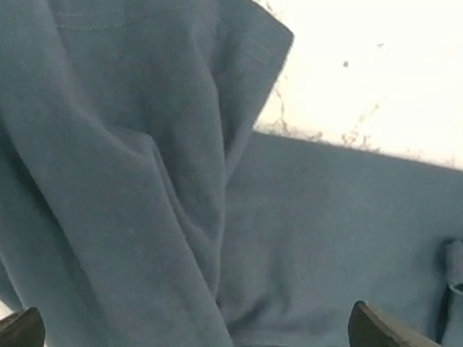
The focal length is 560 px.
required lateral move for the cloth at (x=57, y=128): left
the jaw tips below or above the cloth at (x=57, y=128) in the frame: below
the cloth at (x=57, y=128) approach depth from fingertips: 8.0 cm
